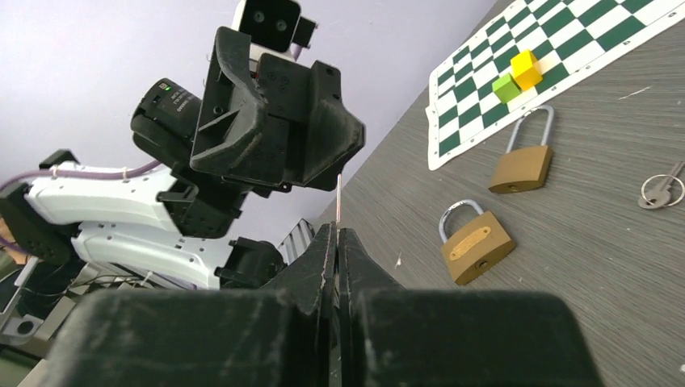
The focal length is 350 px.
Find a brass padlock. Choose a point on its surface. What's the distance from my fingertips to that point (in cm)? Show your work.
Where the fingertips would meet: pixel (337, 234), depth ≈ 14.9 cm
Brass padlock: pixel (481, 243), depth ≈ 33.0 cm
Forward = object depth - fingertip depth = 33.0 - 14.9 = 18.1 cm
Right of the fingertips ≈ 13.3 cm
Down from the fingertips ≈ 3.0 cm
Distance = √(forward² + right² + down²) = √(18.1² + 13.3² + 3.0²) = 22.7 cm
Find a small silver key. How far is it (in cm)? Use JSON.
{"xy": [657, 193], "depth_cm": 24.9}
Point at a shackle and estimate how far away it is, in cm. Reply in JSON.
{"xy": [548, 108], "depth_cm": 38.1}
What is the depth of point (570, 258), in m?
0.273
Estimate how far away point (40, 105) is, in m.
0.618
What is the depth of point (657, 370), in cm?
19.7
